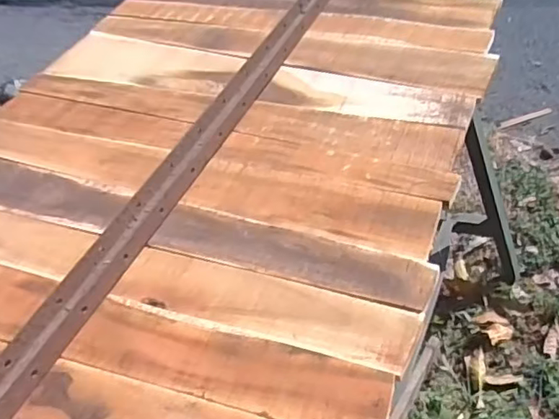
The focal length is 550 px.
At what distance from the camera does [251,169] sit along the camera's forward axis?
1011mm

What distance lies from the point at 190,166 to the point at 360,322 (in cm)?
44.5

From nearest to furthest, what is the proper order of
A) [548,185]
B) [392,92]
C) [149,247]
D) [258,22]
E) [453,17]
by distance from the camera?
[149,247] → [392,92] → [453,17] → [258,22] → [548,185]

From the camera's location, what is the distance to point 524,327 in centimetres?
153.2

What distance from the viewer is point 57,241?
984 millimetres

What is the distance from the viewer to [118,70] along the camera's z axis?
136.6 cm

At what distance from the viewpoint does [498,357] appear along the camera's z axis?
147.7cm

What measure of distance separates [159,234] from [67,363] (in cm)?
24.1

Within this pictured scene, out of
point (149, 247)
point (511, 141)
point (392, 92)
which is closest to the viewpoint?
point (149, 247)

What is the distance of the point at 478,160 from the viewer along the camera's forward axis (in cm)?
135.5

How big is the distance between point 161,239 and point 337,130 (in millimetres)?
389

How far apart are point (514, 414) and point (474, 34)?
0.944 m

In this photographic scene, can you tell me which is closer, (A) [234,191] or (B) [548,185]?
(A) [234,191]

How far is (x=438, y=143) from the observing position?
38.08 inches

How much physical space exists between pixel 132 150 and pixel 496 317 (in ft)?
3.662

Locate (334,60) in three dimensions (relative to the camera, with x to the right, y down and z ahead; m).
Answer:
(0.124, -0.335, 1.234)

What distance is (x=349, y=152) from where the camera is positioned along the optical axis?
3.292 ft

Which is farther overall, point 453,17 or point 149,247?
point 453,17

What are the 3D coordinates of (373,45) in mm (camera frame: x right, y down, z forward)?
(216, -374, 1241)

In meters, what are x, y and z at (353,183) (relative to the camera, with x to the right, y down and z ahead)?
(0.128, -0.045, 0.944)

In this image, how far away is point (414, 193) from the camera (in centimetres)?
89.6

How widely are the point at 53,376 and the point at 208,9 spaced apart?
1.097 m

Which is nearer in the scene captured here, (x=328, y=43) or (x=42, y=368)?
(x=42, y=368)
